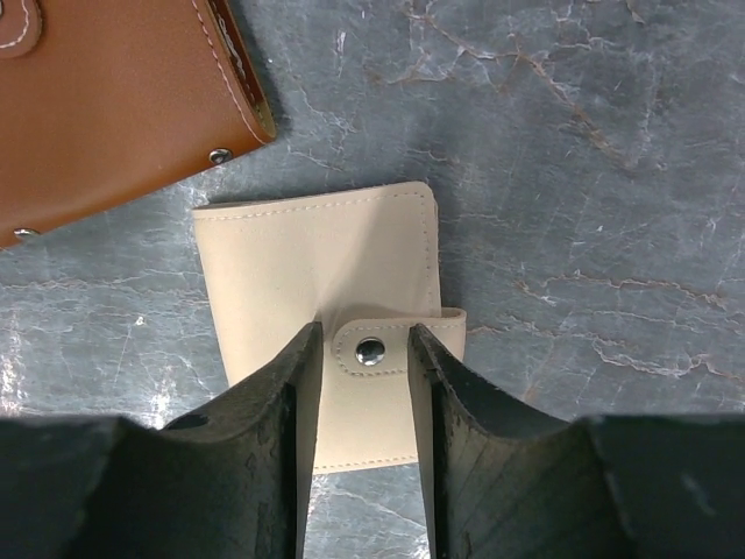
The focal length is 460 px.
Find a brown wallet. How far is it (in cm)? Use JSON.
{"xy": [130, 96], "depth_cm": 12.4}
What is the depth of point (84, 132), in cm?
12.9
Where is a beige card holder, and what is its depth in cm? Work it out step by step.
Pixel: (345, 261)
Endpoints: (221, 345), (464, 314)
Span in pixels = √((464 − 221)² + (345 − 314)²) = 245 px
Real span ≈ 8.5 cm
Distance = focal length × real span ÷ span in pixels = 460 × 8.5 ÷ 245 = 16.0 cm
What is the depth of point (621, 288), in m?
0.158
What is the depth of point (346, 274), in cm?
14.7
